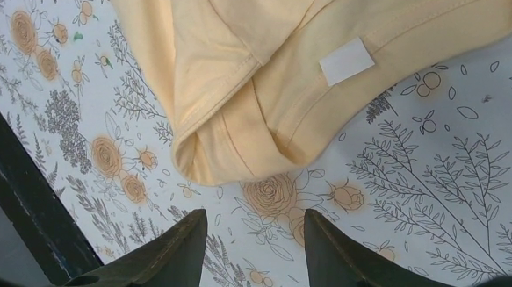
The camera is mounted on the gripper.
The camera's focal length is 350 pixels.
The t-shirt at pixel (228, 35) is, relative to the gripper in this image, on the left.
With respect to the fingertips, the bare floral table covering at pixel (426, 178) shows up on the right side of the frame.
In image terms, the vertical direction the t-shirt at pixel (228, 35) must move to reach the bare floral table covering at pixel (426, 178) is down.
